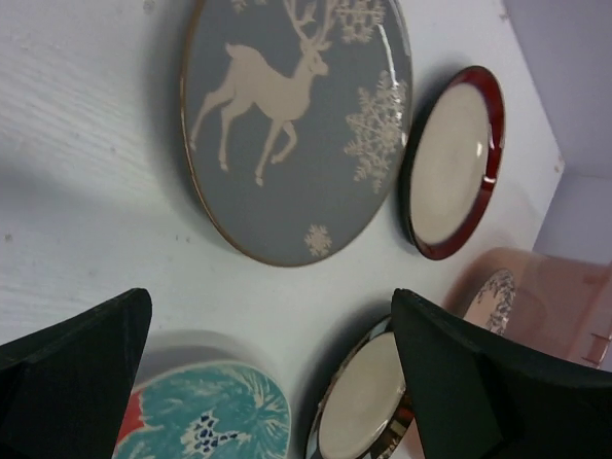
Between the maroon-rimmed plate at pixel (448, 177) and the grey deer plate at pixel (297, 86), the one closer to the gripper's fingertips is the grey deer plate.
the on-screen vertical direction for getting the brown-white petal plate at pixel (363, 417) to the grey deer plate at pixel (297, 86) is up
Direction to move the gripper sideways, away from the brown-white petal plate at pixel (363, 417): left.
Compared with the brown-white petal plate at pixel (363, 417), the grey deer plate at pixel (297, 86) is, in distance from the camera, closer.
